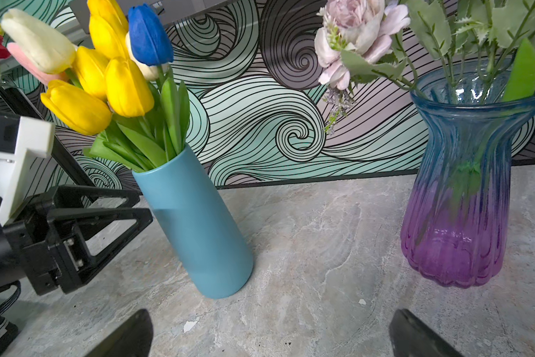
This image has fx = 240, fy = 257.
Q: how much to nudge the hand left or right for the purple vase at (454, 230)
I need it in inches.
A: 7.9 right
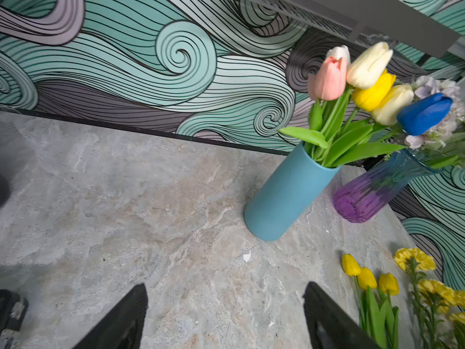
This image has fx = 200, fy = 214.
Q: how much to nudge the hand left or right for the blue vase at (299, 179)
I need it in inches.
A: 4.7 right
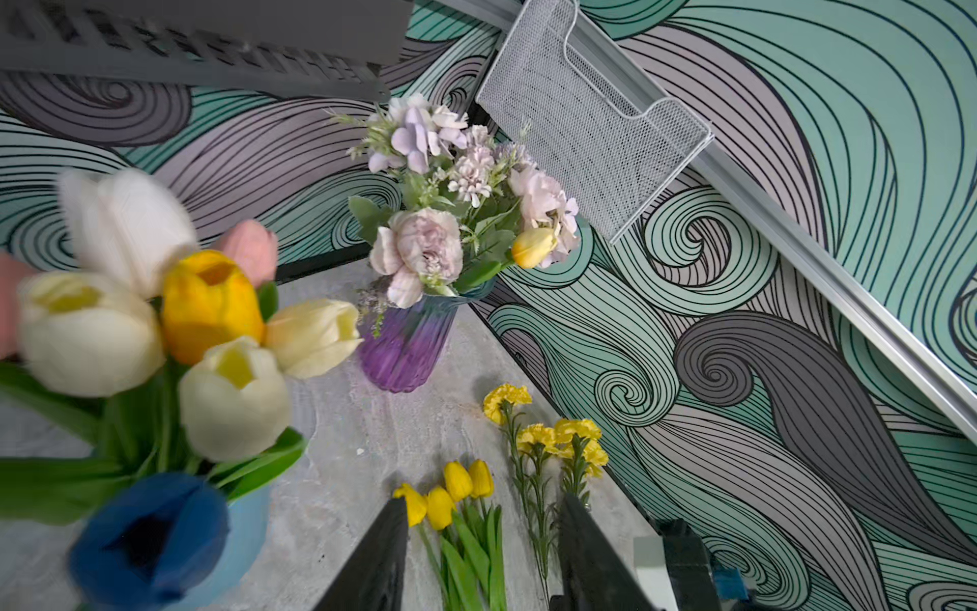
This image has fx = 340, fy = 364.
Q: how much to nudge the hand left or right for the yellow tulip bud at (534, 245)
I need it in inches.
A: 2.0 right
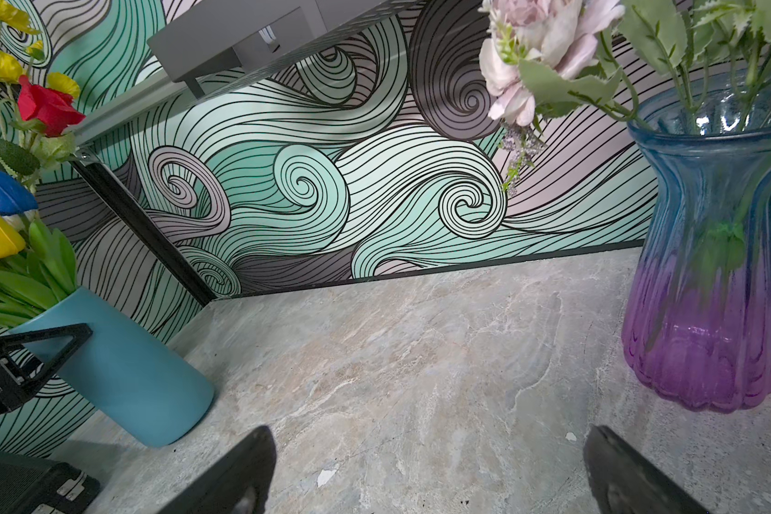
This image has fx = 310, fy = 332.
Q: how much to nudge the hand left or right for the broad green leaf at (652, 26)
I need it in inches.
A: 5.6 right
